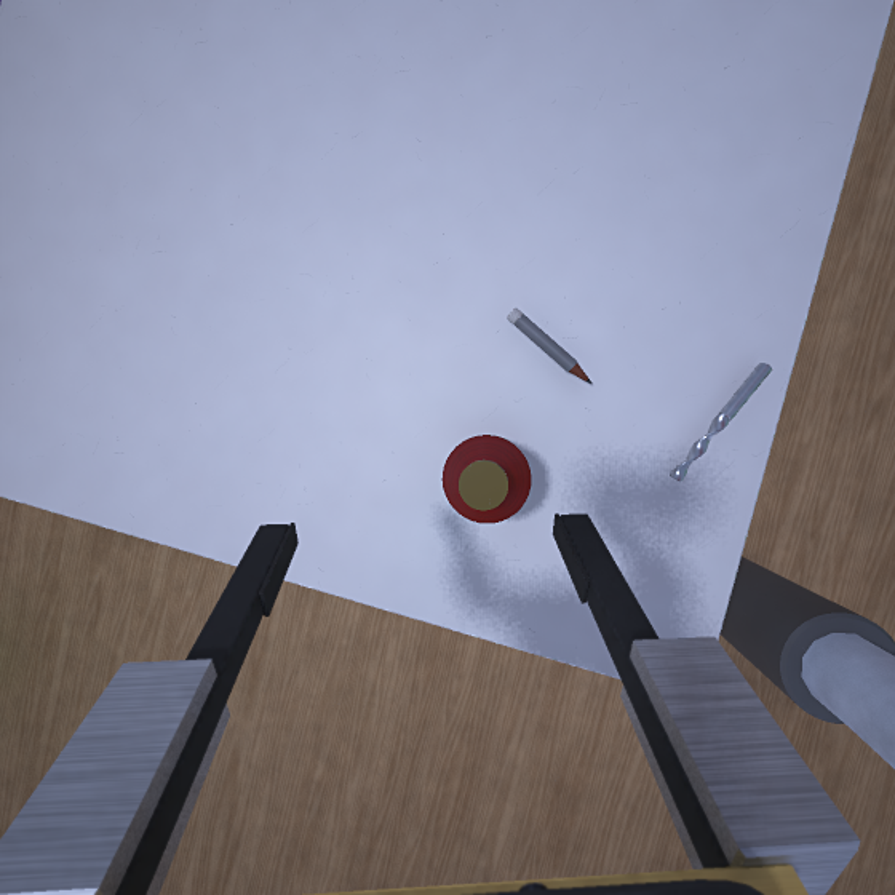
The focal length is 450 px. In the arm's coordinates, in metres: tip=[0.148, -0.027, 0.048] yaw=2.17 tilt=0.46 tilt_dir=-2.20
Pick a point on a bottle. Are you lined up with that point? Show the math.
Bottle: pixel (486, 478)
Spot straight below the gripper: (456, 494)
Error right in the image: about 0.021 m
Error up in the image: about 0.012 m
Image right, in the arm's axes = (cos(yaw), sin(yaw)) = (cos(2.17), sin(2.17)) = (-0.564, 0.826)
Image up, in the arm's axes = (-sin(yaw), cos(yaw)) = (-0.826, -0.564)
Move = error right * image right + error up * image up = 0.021 * (-0.564, 0.826) + 0.012 * (-0.826, -0.564) = (-0.022, 0.011) m
New position = tip + move = (0.148, -0.027) + (-0.022, 0.011) = (0.126, -0.016) m
Length of the move = sqrt((-0.022)^2 + 0.011^2) = 0.025 m
Lined up (within 0.02 m)? 0.025 >= 0.02, so no
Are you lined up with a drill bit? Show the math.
Drill bit: pixel (724, 417)
Spot straight below the gripper: (456, 494)
Error right in the image: about 0.215 m
Error up in the image: about 0.048 m
Image right, in the arm's axes = (cos(yaw), sin(yaw)) = (cos(2.17), sin(2.17)) = (-0.564, 0.826)
Image up, in the arm's axes = (-sin(yaw), cos(yaw)) = (-0.826, -0.564)
Move = error right * image right + error up * image up = 0.215 * (-0.564, 0.826) + 0.048 * (-0.826, -0.564) = (-0.161, 0.151) m
New position = tip + move = (0.148, -0.027) + (-0.161, 0.151) = (-0.013, 0.124) m
Length of the move = sqrt((-0.161)^2 + 0.151^2) = 0.221 m
Lined up (within 0.02 m)? 0.221 >= 0.02, so no
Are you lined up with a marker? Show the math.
Marker: pixel (547, 344)
Spot straight below the gripper: (456, 494)
Error right in the image: about 0.072 m
Error up in the image: about 0.116 m
Image right, in the arm's axes = (cos(yaw), sin(yaw)) = (cos(2.17), sin(2.17)) = (-0.564, 0.826)
Image up, in the arm's axes = (-sin(yaw), cos(yaw)) = (-0.826, -0.564)
Move = error right * image right + error up * image up = 0.072 * (-0.564, 0.826) + 0.116 * (-0.826, -0.564) = (-0.136, -0.006) m
New position = tip + move = (0.148, -0.027) + (-0.136, -0.006) = (0.012, -0.033) m
Length of the move = sqrt((-0.136)^2 + (-0.006)^2) = 0.136 m
Lined up (within 0.02 m)? 0.136 >= 0.02, so no
